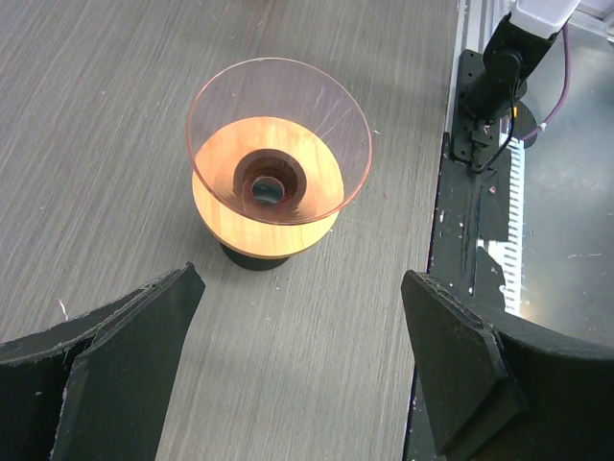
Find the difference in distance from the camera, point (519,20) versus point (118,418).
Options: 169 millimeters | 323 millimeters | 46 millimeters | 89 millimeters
323 millimeters
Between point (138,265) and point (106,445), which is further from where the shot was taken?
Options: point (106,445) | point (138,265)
point (138,265)
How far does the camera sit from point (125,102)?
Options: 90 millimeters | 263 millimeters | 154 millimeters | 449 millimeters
449 millimeters
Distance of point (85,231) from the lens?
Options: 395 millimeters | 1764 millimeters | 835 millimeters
395 millimeters
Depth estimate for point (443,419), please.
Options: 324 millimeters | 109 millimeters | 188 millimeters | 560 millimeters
109 millimeters
